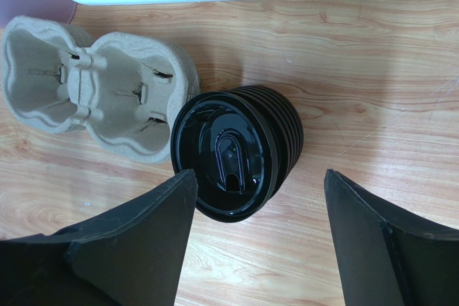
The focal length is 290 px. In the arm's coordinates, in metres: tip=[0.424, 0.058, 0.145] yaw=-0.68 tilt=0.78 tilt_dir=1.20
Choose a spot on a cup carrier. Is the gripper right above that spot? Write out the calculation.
Cup carrier: pixel (99, 91)
Spot straight below the gripper: (286, 155)
Offset right in the picture ~ -0.172 m
Offset up in the picture ~ 0.050 m
Picture right, in the arm's axes = (cos(yaw), sin(yaw)) = (cos(-0.68), sin(-0.68)) = (0.778, -0.629)
Picture up, in the arm's axes = (-sin(yaw), cos(yaw)) = (0.629, 0.778)
Move = offset right * picture right + offset up * picture up = -0.172 * (0.778, -0.629) + 0.050 * (0.629, 0.778) = (-0.102, 0.147) m
New position = tip + move = (0.424, 0.058) + (-0.102, 0.147) = (0.322, 0.205) m
Length of the move = sqrt((-0.102)**2 + 0.147**2) = 0.179 m
Lined up (within 0.02 m)? 0.179 >= 0.02, so no
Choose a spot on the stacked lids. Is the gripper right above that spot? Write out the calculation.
Stacked lids: pixel (237, 152)
Spot straight below the gripper: (286, 155)
Offset right in the picture ~ -0.034 m
Offset up in the picture ~ 0.004 m
Picture right, in the arm's axes = (cos(yaw), sin(yaw)) = (cos(-0.68), sin(-0.68)) = (0.778, -0.629)
Picture up, in the arm's axes = (-sin(yaw), cos(yaw)) = (0.629, 0.778)
Move = offset right * picture right + offset up * picture up = -0.034 * (0.778, -0.629) + 0.004 * (0.629, 0.778) = (-0.024, 0.024) m
New position = tip + move = (0.424, 0.058) + (-0.024, 0.024) = (0.400, 0.082) m
Length of the move = sqrt((-0.024)**2 + 0.024**2) = 0.034 m
Lined up (within 0.02 m)? 0.034 >= 0.02, so no
